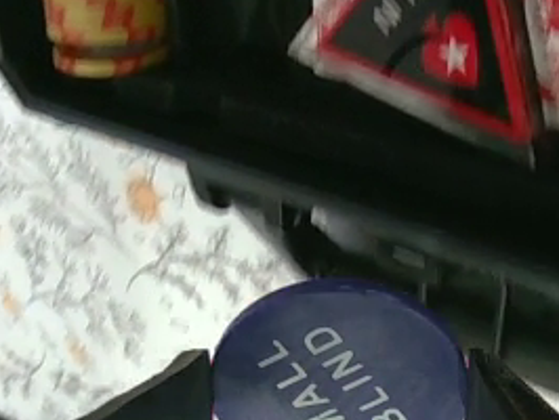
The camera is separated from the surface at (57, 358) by 454 mm.
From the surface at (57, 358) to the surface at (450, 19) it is 340 mm.
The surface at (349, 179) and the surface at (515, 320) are 61 mm apart.
